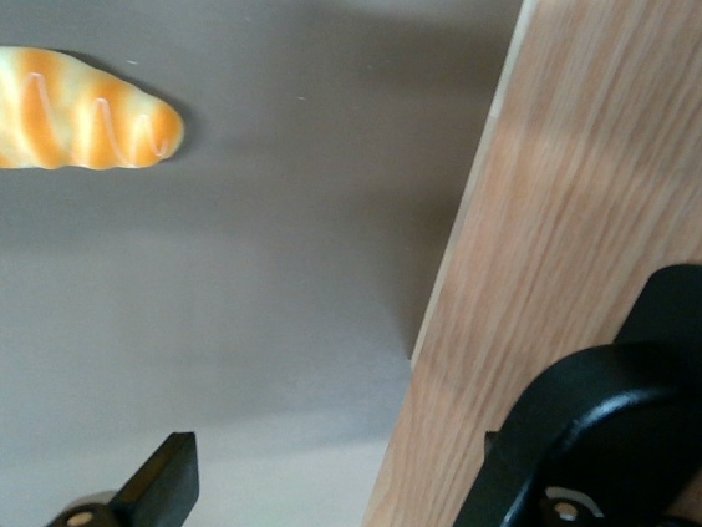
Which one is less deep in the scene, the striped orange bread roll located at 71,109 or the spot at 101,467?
striped orange bread roll located at 71,109
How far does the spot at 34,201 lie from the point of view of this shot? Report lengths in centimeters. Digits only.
30.1
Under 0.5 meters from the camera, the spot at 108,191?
Yes.
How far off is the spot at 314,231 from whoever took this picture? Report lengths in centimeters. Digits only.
36.0
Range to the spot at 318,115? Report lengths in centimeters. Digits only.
31.6
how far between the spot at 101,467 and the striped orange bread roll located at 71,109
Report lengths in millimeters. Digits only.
322
